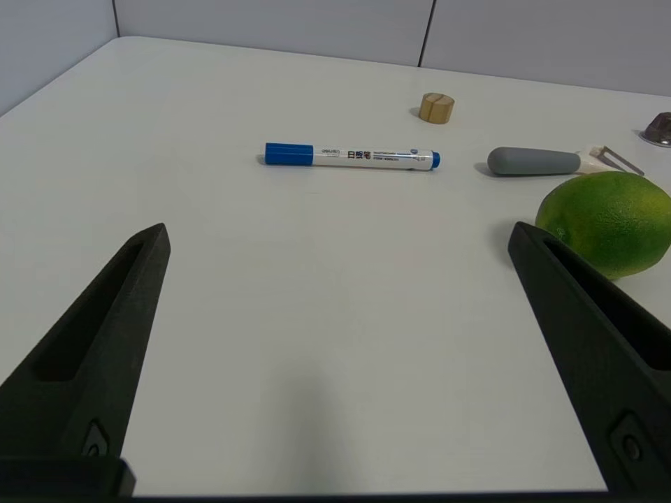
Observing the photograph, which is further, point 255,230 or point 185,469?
point 255,230

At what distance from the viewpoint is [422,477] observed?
0.610ft

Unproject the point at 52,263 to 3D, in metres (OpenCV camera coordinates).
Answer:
(-0.162, 0.007, 0.249)

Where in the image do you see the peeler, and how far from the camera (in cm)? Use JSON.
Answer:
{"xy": [558, 160], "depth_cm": 39.4}

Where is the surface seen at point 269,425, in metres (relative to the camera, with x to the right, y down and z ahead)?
(-0.029, 0.076, 0.193)

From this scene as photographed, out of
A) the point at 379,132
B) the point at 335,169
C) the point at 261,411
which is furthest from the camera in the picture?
the point at 379,132

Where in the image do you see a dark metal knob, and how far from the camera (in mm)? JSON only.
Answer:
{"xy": [661, 128], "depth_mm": 484}

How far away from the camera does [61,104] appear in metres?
0.405

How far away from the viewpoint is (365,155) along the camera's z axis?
366mm

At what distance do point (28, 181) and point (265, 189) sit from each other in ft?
0.549

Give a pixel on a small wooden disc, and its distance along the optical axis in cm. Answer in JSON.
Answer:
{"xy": [436, 108], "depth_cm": 45.6}

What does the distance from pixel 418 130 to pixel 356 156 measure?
11.6 cm

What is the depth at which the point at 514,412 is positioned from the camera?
0.215m

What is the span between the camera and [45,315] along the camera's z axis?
221mm

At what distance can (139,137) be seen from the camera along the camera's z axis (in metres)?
0.374

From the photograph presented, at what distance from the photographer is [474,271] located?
0.290m

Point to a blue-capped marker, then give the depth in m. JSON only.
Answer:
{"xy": [350, 156], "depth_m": 0.364}

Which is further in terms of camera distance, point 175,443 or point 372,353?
point 372,353

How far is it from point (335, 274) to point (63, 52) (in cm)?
41.2

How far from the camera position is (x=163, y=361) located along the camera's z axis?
0.692 ft

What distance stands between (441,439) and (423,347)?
50 millimetres

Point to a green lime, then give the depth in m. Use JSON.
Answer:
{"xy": [609, 223], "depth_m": 0.256}
